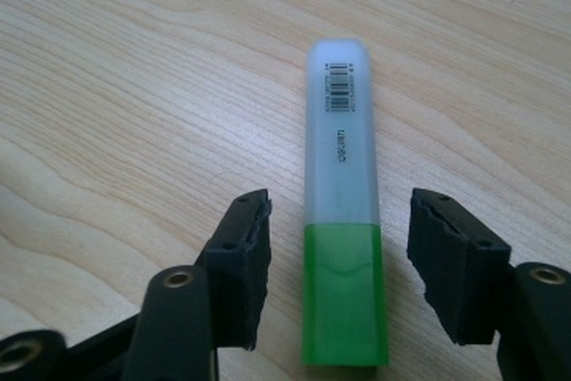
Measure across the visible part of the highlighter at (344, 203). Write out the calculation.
Actual size ≈ 2.3 cm
Opposite edges: (305, 203), (378, 203)
Size in pixels = 378 − 305 = 73 px
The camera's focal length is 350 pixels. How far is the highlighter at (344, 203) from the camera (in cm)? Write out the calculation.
Depth = focal length × actual size ÷ size in pixels = 350 × 2.3 ÷ 73 = 11.0 cm
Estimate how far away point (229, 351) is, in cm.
10.7
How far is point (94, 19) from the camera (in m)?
0.166
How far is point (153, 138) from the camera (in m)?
0.138
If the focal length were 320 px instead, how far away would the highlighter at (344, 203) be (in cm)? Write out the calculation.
Depth = focal length × actual size ÷ size in pixels = 320 × 2.3 ÷ 73 = 10.1 cm
